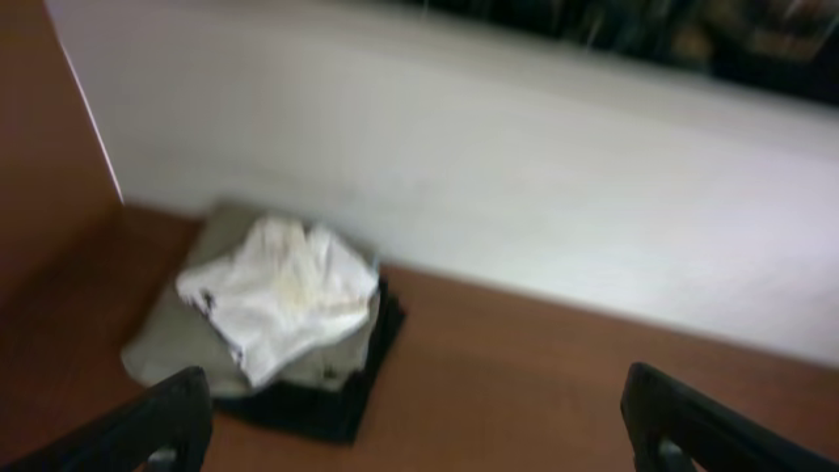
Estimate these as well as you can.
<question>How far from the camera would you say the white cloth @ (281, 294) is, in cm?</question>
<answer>The camera is 56.2 cm from the white cloth @ (281, 294).</answer>
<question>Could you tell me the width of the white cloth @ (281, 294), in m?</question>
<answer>roughly 0.203 m</answer>
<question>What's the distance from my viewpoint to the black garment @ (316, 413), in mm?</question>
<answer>About 510 mm.</answer>
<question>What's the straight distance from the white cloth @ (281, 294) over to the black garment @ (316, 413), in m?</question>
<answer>approx 0.158 m</answer>
